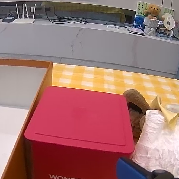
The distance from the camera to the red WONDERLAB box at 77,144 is 19.1 centimeters.
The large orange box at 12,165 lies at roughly 17.0 centimeters from the camera.
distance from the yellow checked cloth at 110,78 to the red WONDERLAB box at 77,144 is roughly 40.9 centimeters
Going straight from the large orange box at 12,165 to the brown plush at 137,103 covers 22.8 centimeters.
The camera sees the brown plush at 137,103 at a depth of 33.5 centimeters.
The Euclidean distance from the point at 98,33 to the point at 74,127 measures 152.5 centimeters.
